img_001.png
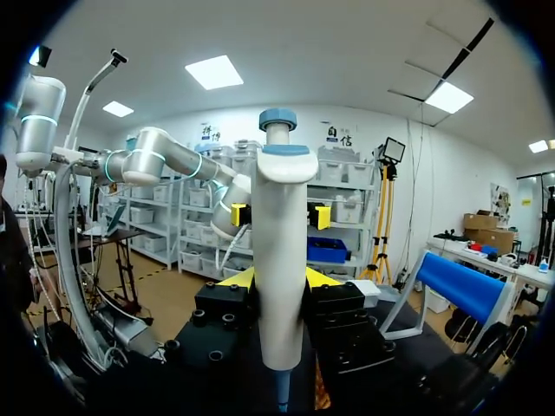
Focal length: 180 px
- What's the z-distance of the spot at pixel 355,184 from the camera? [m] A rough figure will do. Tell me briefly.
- 1.8 meters from the camera.
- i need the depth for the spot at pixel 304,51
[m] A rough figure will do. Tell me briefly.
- The spot at pixel 304,51 sits about 1.4 meters away.
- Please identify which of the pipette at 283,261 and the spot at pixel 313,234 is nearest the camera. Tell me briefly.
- The pipette at 283,261, it seems.
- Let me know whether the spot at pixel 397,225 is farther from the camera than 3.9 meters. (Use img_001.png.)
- no
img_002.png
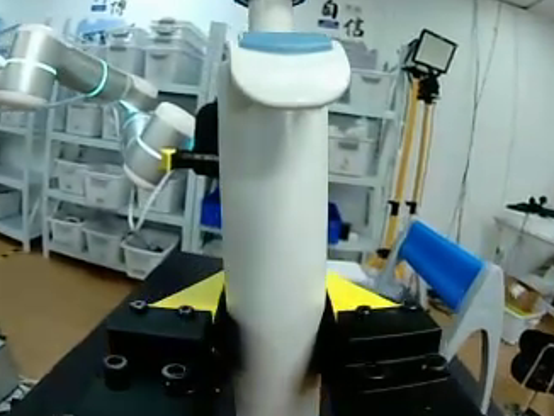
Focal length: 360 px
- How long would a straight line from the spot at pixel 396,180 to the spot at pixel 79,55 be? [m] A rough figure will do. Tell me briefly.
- Somewhere around 1.9 meters.
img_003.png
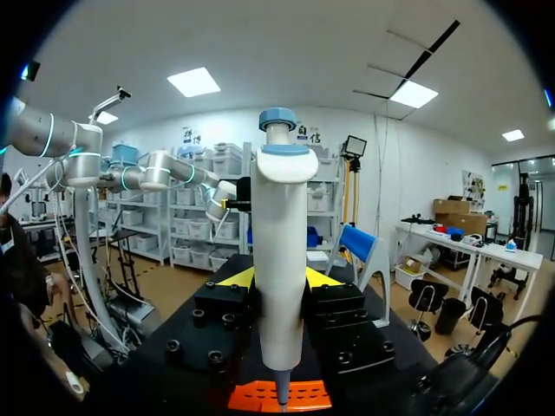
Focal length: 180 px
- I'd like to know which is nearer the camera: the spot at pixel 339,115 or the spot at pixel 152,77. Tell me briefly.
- I'd say the spot at pixel 152,77.
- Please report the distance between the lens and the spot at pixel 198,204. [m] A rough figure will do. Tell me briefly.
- Looks like 2.3 meters.
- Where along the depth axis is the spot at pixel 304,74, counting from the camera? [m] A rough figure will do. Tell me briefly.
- I'd say 1.8 meters.
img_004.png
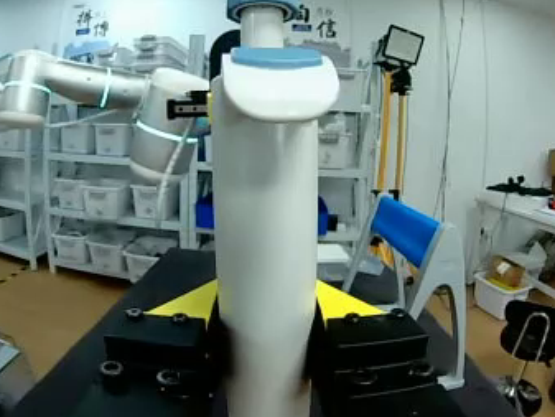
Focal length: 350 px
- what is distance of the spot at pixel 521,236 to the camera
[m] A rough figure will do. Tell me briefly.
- It's 2.8 meters away.
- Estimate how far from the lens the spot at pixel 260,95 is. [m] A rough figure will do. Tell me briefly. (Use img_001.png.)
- Roughly 2.3 meters.
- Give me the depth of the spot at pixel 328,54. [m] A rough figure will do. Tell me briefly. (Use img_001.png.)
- 1.4 meters.
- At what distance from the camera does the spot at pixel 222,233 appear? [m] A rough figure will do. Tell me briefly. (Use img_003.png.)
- It's about 2.3 meters away.
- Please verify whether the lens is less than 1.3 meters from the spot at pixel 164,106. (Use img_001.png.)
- no
